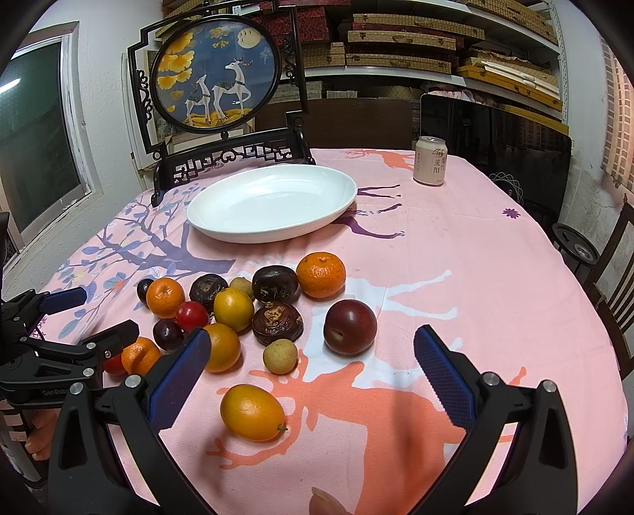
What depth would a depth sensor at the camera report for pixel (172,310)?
19.7 centimeters
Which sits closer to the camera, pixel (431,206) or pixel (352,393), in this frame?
pixel (352,393)
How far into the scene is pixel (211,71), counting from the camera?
38.5 centimeters
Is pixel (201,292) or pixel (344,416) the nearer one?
pixel (344,416)
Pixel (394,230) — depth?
29.9 centimeters
